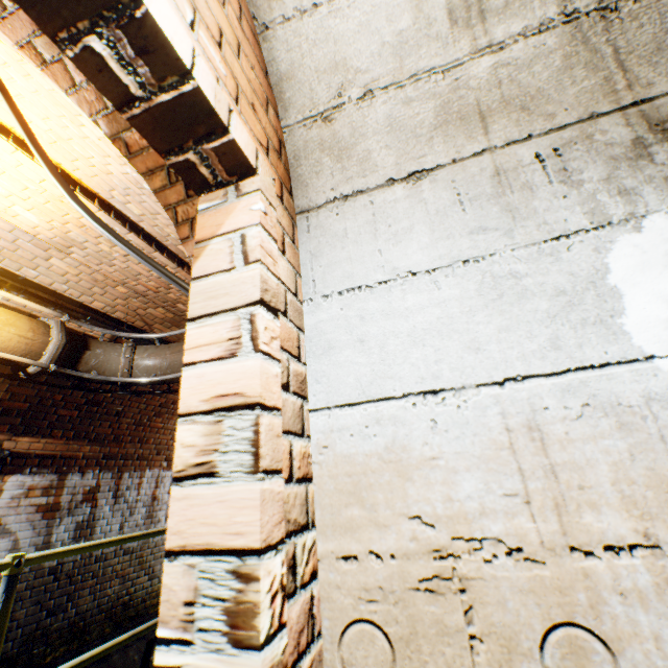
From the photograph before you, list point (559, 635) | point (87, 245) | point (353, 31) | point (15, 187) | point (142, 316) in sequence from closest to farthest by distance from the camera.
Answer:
point (559, 635)
point (353, 31)
point (15, 187)
point (87, 245)
point (142, 316)

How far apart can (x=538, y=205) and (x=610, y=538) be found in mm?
770

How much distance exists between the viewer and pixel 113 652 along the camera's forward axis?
4676mm

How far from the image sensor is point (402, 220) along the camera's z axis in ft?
3.29

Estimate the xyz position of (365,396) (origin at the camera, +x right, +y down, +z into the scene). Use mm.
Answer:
(82, 159, 855)

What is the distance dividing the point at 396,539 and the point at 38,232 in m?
3.94

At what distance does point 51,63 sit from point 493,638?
233 centimetres

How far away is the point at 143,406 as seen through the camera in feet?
18.5

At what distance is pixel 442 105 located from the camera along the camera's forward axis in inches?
41.3

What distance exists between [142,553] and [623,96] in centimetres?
740

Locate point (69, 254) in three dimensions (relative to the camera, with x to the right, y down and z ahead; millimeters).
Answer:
(-2674, -807, 3375)

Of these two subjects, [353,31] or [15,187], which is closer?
[353,31]

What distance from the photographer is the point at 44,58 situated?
135 centimetres

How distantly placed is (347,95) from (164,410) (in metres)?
6.23

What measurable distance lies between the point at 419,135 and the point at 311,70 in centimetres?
45

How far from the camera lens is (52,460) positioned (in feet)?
14.7

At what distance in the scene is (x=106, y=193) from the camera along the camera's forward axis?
9.37ft

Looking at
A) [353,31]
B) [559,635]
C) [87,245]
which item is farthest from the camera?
[87,245]

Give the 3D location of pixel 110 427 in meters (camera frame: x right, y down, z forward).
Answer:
(-3.49, 1.46, 5.20)

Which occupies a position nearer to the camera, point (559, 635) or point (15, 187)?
point (559, 635)

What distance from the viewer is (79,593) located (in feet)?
14.9

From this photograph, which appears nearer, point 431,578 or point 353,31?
point 431,578

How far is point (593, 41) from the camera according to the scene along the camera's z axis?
0.94 metres
